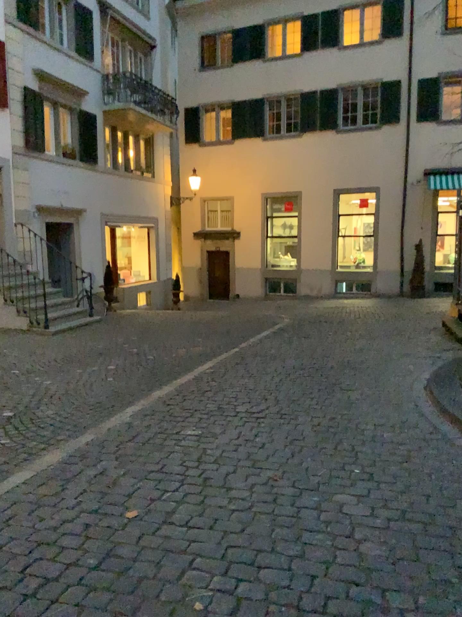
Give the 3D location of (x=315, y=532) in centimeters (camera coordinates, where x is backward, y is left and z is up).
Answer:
(-259, -43, -117)

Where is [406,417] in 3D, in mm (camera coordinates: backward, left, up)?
(-4422, -1534, -999)

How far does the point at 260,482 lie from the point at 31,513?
1.34 m

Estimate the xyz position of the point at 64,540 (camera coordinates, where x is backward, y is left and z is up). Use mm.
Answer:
(-2541, 823, -1186)

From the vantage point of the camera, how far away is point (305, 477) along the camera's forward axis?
326 cm

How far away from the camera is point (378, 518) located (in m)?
2.72

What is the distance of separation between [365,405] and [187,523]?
8.46ft

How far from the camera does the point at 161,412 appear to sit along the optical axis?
4.75 meters

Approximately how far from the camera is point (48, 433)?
4141mm

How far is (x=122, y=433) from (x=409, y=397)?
8.96 feet

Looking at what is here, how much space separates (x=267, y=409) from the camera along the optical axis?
187 inches

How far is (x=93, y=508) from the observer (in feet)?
9.40

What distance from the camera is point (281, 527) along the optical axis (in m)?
2.64

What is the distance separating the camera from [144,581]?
7.32ft

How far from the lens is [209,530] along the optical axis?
2625 mm
